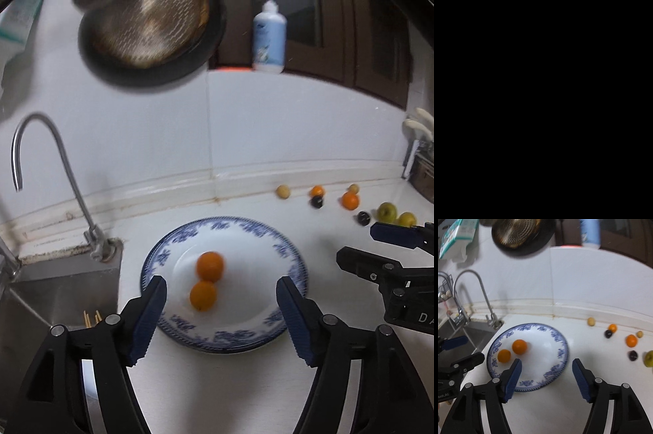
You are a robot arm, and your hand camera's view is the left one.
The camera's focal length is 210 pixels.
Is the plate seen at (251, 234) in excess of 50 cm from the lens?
No.
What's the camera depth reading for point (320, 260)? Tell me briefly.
27.6 cm, roughly.
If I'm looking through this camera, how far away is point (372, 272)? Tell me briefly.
10.0 cm.
